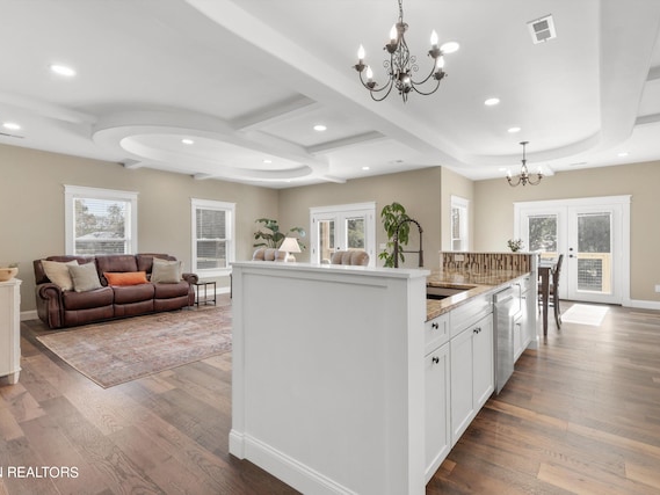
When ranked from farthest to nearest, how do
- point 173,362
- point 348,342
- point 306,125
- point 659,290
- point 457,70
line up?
point 659,290
point 306,125
point 173,362
point 457,70
point 348,342

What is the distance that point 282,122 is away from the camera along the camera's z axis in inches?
174

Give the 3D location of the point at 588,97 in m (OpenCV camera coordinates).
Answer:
(2.62, -1.51, 3.46)

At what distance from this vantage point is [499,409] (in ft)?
8.10

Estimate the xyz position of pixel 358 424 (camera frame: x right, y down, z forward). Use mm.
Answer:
(129, 775, 1540)

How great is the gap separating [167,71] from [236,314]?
7.83 ft

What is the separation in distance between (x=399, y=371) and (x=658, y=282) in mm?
7158

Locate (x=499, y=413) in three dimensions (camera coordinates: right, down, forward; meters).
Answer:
(1.19, 1.16, 2.42)

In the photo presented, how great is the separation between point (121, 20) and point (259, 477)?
296 cm

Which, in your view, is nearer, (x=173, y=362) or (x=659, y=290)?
(x=173, y=362)

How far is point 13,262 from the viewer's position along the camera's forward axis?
546 cm

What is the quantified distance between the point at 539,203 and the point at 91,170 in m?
8.50

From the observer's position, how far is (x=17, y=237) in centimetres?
552

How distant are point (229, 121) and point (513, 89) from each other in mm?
3172

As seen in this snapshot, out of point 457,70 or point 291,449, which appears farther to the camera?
point 457,70

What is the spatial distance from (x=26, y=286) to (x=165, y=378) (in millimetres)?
4077

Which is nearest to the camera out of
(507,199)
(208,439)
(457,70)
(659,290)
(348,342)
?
(348,342)

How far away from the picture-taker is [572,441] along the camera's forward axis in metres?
2.08

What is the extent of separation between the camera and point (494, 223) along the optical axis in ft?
25.4

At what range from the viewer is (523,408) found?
97.7 inches

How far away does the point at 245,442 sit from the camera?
200 centimetres

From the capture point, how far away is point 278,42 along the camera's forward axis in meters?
2.49

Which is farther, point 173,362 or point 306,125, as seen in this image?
point 306,125
